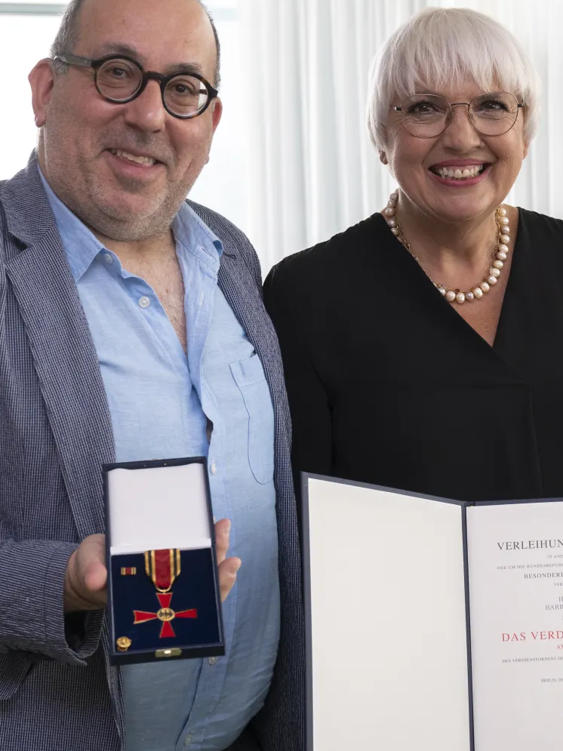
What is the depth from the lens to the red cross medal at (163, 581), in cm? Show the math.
Edge pixels: (164, 549), (164, 638)
Physical span parallel to the image plane ≈ 8.8 cm
Apparent span = 638 − 549 = 89 px
Focal length ≈ 1120 px
Distance = focal length × physical span ÷ apparent span = 1120 × 8.8 ÷ 89 = 110.7 cm
